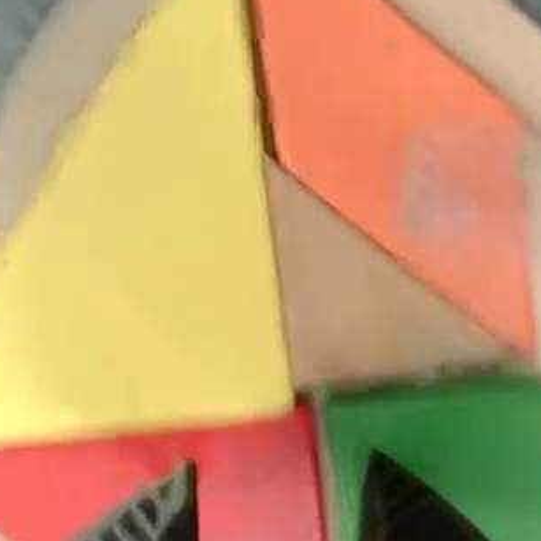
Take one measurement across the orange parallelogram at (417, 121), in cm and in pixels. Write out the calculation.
True span ≈ 2.4 cm
Opposite edges: (340, 213), (463, 69)
Span in pixels = √((463 - 340)² + (213 - 69)²) = 189 px
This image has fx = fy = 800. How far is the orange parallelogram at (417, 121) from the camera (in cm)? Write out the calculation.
Distance = focal length · true span / span in pixels = 800 · 2.4 / 189 = 10.2 cm
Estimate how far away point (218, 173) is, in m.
0.111
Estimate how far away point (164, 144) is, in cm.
11.0
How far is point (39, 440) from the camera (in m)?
0.129
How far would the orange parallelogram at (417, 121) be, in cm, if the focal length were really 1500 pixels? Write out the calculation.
Distance = focal length · true span / span in pixels = 1500 · 2.4 / 189 = 19.0 cm
